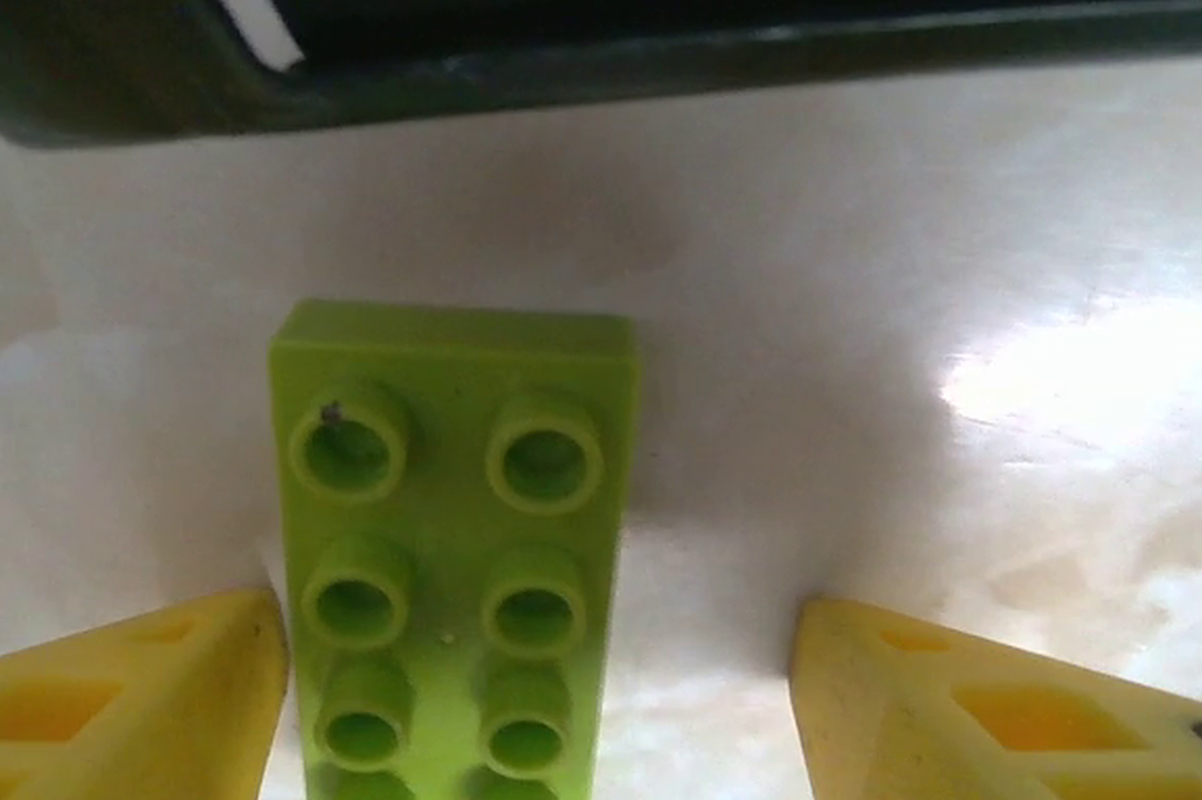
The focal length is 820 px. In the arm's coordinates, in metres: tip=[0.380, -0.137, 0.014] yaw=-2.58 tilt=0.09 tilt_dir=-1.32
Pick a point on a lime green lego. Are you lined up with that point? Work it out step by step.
Lime green lego: at (455, 444)
Going straight down, the gripper lands at: (539, 635)
Error right in the picture ≈ -0.008 m
Error up in the picture ≈ 0.031 m
Picture right, in the arm's axes = (cos(yaw), sin(yaw)) = (cos(-2.58), sin(-2.58)) = (-0.846, -0.533)
Picture up, in the arm's axes = (-sin(yaw), cos(yaw)) = (0.533, -0.846)
Move = error right × picture right + error up × picture up = -0.008 × (-0.846, -0.533) + 0.031 × (0.533, -0.846) = (0.023, -0.022) m
Goal = tip + move = (0.380, -0.137) + (0.023, -0.022) = (0.403, -0.159) m
Distance to move = √(0.023² + (-0.022)²) = 0.032 m
Lined up (within 0.02 m)? 0.032 ≥ 0.02, so no
